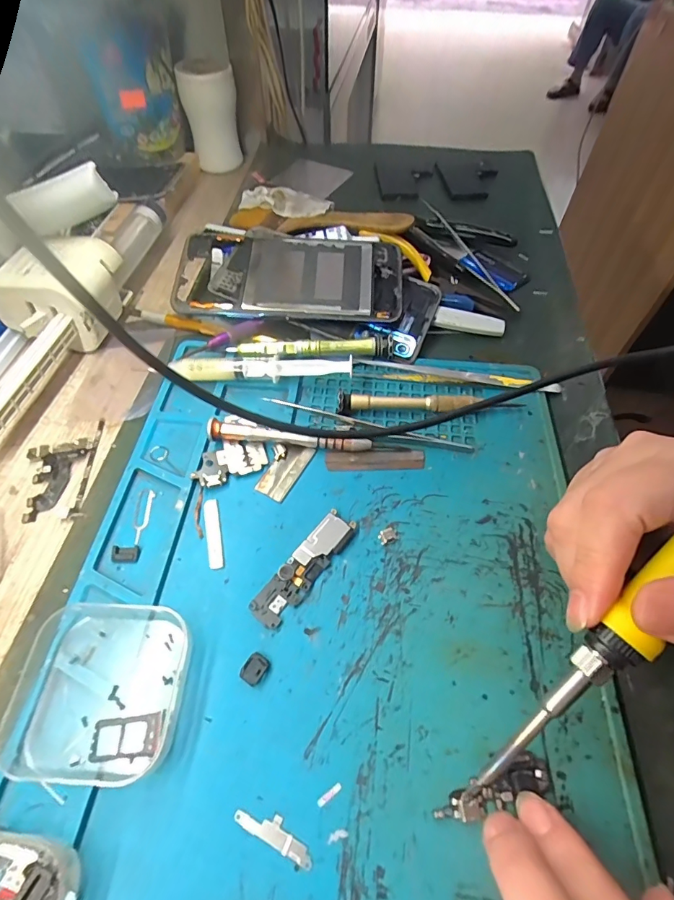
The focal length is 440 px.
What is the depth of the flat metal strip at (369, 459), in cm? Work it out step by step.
Endpoints: (325, 461), (424, 459)
Real size ≈ 5.8 cm
Size in the image = √((424 − 325)² + (461 − 459)²) = 99 px
Distance from the camera = focal length × real size ÷ size in the image = 440 × 5.8 ÷ 99 = 25.8 cm
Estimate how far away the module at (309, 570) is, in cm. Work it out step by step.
Endpoints: (345, 521), (259, 622)
Real size ≈ 6.6 cm
Size in the image = √((345 − 259)² + (622 − 521)²) = 133 px
Distance from the camera = focal length × real size ÷ size in the image = 440 × 6.6 ÷ 133 = 21.8 cm
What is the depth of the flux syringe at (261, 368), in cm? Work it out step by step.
Endpoints: (173, 369), (352, 369)
Real size ≈ 11.7 cm
Size in the image = 352 − 173 = 179 px
Distance from the camera = focal length × real size ÷ size in the image = 440 × 11.7 ÷ 179 = 28.8 cm
